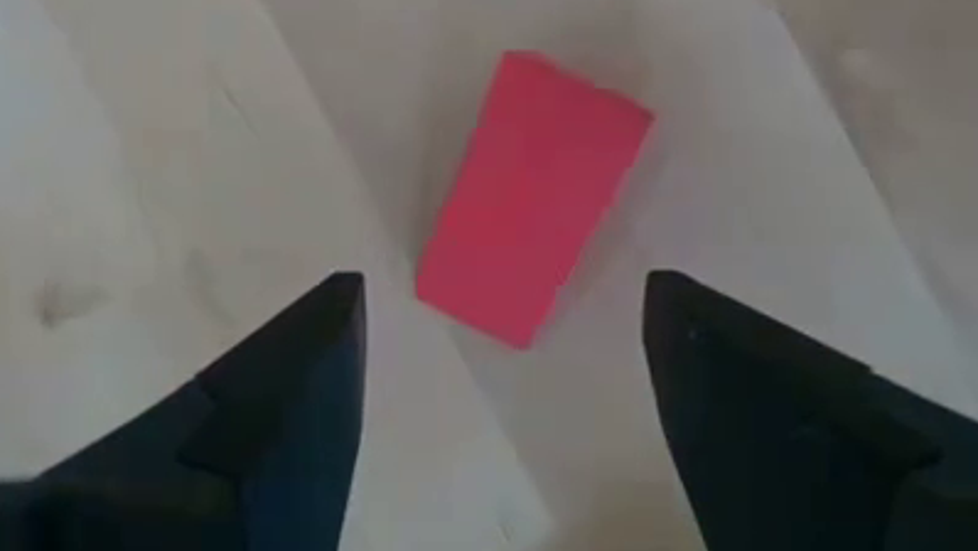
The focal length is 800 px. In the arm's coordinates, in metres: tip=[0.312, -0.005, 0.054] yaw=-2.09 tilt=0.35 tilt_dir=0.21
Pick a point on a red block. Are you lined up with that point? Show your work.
Red block: at (534, 195)
Spot straight below the gripper: (553, 235)
Offset right in the image ≈ -0.005 m
Offset up in the image ≈ 0.009 m
Image right, in the arm's axes = (cos(yaw), sin(yaw)) = (cos(-2.09), sin(-2.09)) = (-0.496, -0.868)
Image up, in the arm's axes = (-sin(yaw), cos(yaw)) = (0.868, -0.496)
Move = offset right × image right + offset up × image up = -0.005 × (-0.496, -0.868) + 0.009 × (0.868, -0.496) = (0.010, 0.000) m
Goal = tip + move = (0.312, -0.005) + (0.010, 0.000) = (0.322, -0.005) m
Distance to move = √(0.010² + 0.000²) = 0.010 m
Lined up (within 0.02 m)? 0.010 < 0.02, so yes
